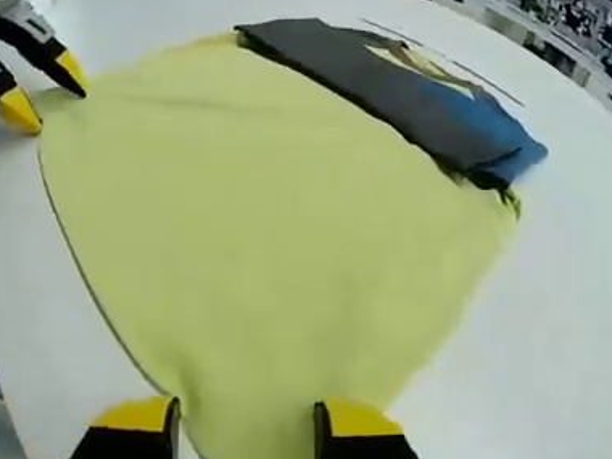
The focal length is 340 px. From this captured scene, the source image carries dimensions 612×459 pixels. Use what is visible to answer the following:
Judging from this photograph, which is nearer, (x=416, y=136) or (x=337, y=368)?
(x=337, y=368)

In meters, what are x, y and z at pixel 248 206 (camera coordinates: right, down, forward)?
(-0.029, -0.012, 0.174)

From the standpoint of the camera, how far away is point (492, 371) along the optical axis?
136 millimetres

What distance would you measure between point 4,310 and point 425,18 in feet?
2.708

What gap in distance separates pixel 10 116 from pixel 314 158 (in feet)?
0.788

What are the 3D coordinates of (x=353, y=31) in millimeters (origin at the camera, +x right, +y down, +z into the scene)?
(76, -269, 408)

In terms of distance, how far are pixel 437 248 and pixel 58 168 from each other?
236 millimetres

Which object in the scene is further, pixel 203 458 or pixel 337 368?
pixel 337 368

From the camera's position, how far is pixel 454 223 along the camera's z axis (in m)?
0.191

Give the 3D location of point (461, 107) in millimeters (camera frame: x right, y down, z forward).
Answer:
(158, -119, 297)

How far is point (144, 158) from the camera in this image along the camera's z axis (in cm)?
18.9

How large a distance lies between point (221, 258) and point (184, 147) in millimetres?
89

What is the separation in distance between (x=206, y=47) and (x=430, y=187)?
269 mm

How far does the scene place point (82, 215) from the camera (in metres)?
0.155

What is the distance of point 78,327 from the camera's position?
0.118 m

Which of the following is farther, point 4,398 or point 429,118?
point 429,118

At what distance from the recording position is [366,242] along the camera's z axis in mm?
171

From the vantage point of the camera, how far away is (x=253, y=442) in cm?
10.4

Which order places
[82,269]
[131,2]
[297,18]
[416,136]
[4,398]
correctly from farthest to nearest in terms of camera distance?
[131,2]
[297,18]
[416,136]
[82,269]
[4,398]

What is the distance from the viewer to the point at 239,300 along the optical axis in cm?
14.0

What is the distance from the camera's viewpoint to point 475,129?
27.2 cm

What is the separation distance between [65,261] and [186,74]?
203 mm

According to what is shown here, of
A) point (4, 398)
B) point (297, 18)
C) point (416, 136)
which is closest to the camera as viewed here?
point (4, 398)
